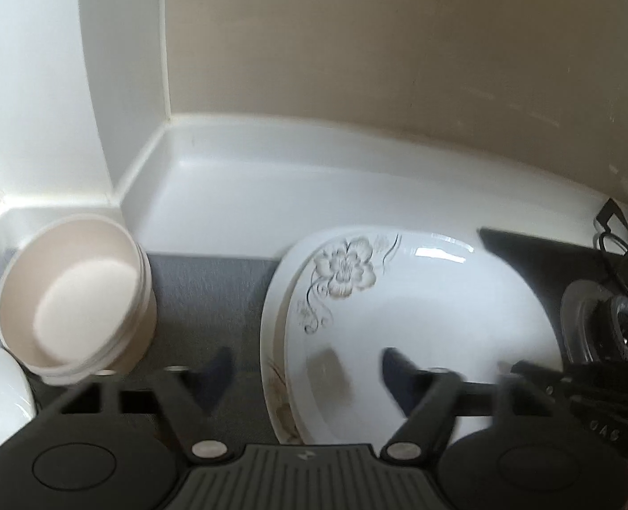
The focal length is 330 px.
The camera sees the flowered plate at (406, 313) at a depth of 243 millimetres.
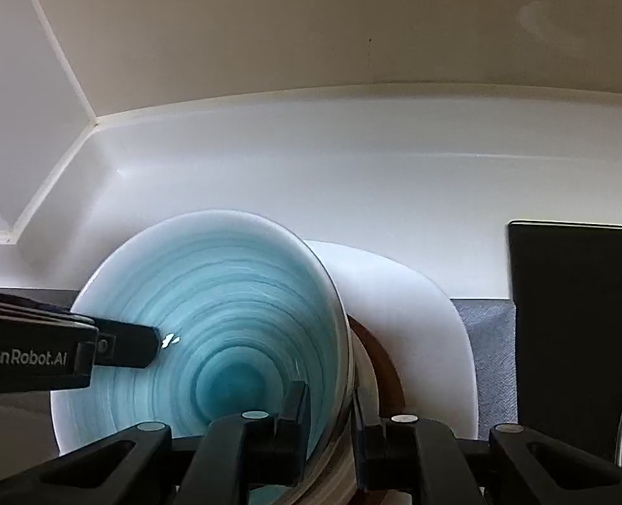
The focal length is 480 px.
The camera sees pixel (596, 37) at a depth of 275 millimetres.
